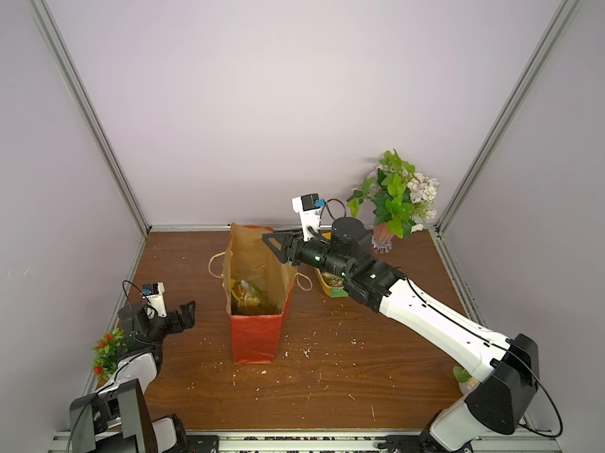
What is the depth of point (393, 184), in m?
0.886
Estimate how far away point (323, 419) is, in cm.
79.9
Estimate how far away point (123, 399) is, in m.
0.448
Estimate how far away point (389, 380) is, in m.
0.863
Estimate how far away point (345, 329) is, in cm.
96.0
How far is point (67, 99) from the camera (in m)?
0.849
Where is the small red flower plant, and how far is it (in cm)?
(110, 347), 75.7 cm
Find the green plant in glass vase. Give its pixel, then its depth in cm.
(395, 190), 88.8 cm
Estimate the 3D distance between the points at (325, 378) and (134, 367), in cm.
51.5
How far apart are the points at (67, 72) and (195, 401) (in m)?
0.923
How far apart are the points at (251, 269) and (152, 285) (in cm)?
34.1
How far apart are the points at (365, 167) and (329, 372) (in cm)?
66.8
